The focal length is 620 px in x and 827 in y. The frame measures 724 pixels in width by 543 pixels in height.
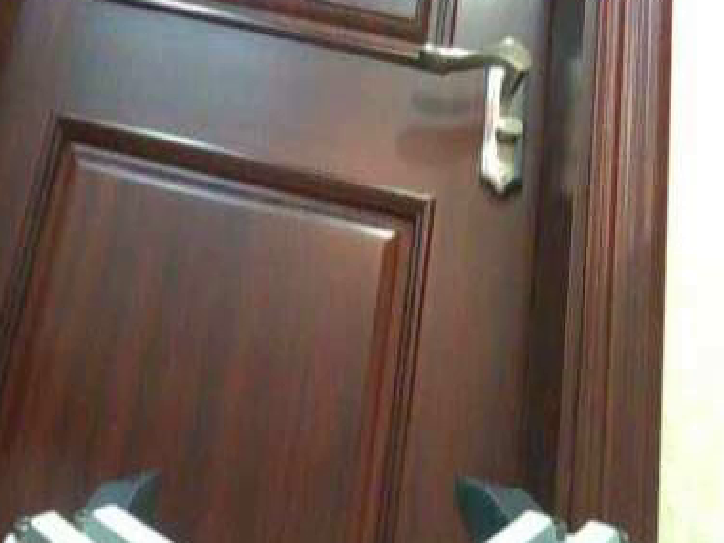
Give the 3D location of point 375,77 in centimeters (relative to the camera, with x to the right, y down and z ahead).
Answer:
(1.3, -16.6, 71.8)

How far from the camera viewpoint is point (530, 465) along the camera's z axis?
602 mm

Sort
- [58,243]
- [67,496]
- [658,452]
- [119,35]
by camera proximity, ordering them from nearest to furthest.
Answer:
1. [658,452]
2. [67,496]
3. [58,243]
4. [119,35]

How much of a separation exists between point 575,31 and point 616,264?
8.59 inches

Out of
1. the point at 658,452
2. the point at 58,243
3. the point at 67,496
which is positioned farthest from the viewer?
the point at 58,243

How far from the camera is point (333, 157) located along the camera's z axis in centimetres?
68.9

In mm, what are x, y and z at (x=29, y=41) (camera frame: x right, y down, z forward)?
(-390, -204, 683)

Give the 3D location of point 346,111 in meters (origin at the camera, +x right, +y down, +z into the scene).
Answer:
(-0.020, -0.135, 0.705)

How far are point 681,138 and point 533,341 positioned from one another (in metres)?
0.19

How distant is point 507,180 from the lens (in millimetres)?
695

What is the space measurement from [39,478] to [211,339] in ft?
0.66

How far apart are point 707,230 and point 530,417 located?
0.20m

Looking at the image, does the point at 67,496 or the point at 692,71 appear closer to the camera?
the point at 67,496

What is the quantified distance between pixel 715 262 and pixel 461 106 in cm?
27.2

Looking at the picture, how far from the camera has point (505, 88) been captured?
2.329 ft

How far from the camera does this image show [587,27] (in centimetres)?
65.1

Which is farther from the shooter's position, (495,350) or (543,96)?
(543,96)

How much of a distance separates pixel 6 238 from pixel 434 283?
0.46 metres

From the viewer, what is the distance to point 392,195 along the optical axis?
2.249 ft

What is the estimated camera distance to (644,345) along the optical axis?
553 mm

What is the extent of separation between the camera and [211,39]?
0.71m

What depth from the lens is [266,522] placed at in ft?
1.96

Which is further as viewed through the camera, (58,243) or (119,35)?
(119,35)
